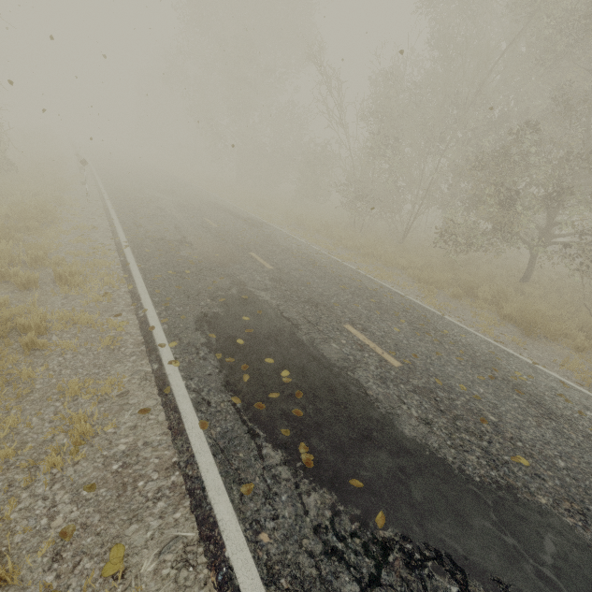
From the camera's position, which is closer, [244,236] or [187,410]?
[187,410]

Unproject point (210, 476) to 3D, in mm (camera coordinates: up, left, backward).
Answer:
(-1904, 897, -3169)

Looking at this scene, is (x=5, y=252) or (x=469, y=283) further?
(x=469, y=283)

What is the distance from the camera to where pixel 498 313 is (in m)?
9.94

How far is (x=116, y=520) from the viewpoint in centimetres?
280

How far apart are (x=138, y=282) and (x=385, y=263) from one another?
9.56 metres

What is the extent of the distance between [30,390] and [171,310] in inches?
99.7

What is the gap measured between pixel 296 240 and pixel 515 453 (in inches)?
430

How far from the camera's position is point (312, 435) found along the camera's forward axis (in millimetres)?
3796

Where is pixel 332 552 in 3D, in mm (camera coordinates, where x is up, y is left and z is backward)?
(-2297, -328, -2695)

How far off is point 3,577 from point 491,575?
404 centimetres

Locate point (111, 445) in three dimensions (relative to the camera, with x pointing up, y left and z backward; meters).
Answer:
(-1.72, 2.12, -3.45)

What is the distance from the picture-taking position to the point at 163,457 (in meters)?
3.39

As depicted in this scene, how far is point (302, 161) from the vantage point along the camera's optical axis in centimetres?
2496

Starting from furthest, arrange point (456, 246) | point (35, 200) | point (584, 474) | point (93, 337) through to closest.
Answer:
1. point (456, 246)
2. point (35, 200)
3. point (93, 337)
4. point (584, 474)

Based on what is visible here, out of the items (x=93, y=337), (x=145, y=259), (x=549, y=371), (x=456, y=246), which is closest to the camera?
(x=93, y=337)

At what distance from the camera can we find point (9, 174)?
47.4ft

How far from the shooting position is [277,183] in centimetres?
2979

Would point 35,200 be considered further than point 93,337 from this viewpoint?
Yes

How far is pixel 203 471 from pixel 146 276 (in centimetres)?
545

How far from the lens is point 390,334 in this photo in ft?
21.6

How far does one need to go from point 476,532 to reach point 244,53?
27.8 metres
